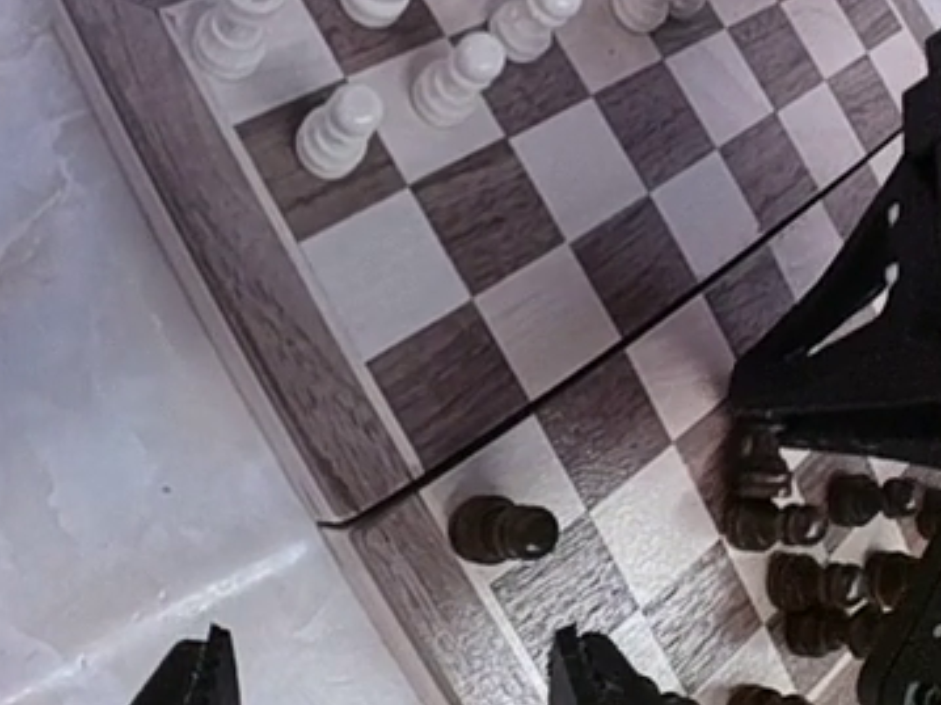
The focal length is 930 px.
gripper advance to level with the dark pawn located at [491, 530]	7.7 cm
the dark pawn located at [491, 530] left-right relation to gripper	right
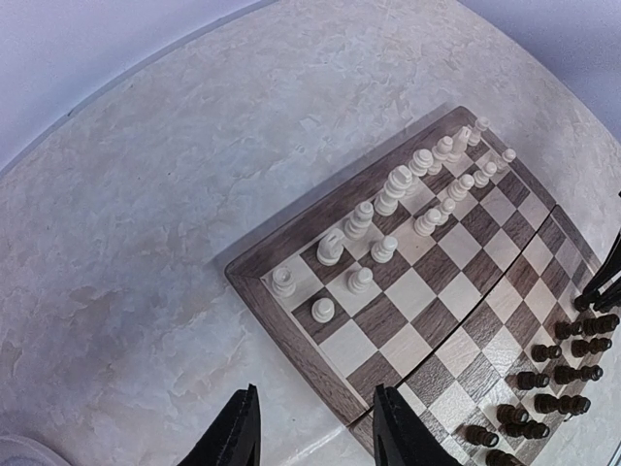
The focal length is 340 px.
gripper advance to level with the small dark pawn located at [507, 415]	6.0 cm
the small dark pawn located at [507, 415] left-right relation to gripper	right
